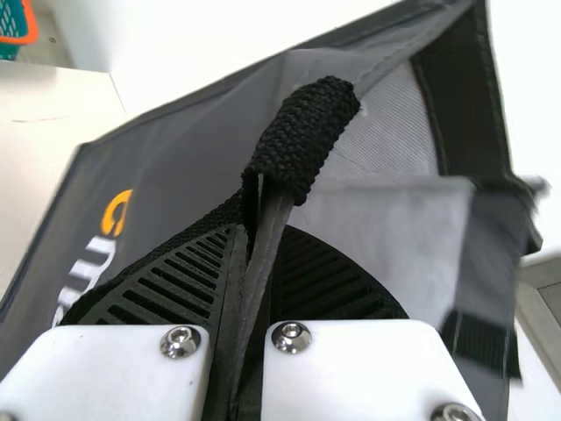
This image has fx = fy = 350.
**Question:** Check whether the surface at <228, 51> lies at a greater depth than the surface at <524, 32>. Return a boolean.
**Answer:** True

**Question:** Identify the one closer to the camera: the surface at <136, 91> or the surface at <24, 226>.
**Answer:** surface at <24, 226>

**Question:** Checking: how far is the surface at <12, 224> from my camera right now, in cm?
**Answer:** 48.7

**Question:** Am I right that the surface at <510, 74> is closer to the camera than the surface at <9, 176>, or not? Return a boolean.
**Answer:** True

